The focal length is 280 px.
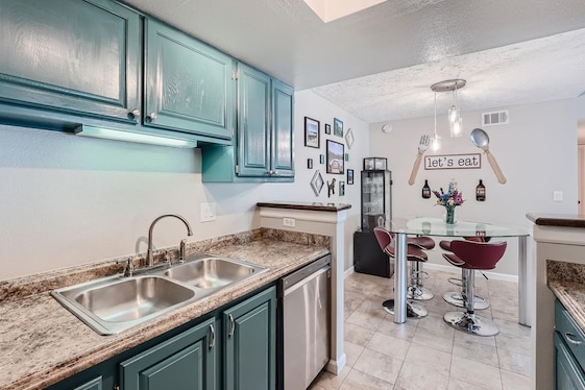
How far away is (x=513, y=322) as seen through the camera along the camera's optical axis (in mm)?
2937

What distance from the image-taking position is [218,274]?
174 centimetres

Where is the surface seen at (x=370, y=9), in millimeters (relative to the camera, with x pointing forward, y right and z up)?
(1331, 379, 905)

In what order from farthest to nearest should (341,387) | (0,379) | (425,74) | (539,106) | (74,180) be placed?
(539,106) → (425,74) → (341,387) → (74,180) → (0,379)

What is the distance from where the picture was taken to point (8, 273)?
1.12 metres

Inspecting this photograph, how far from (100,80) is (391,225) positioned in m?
2.94

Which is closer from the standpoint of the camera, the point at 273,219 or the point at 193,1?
the point at 193,1

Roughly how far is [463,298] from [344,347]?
1729mm

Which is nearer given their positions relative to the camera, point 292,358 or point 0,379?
point 0,379

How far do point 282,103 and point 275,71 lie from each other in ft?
0.89

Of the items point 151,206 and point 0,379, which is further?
point 151,206

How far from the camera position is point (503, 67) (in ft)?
8.75

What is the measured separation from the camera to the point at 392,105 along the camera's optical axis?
3899 millimetres

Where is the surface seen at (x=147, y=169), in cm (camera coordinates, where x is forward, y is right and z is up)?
(160, -87, 15)

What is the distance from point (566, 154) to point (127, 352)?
515cm

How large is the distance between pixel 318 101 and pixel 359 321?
256 cm

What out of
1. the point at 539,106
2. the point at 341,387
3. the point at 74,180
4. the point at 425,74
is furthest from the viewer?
the point at 539,106

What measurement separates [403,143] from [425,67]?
2210 millimetres

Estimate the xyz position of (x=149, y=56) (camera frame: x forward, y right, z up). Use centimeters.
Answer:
(130, -70, 68)

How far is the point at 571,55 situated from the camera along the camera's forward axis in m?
2.46

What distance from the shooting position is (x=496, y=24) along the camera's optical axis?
1456mm

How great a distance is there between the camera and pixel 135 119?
4.09 ft

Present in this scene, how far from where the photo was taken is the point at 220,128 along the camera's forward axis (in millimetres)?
1686
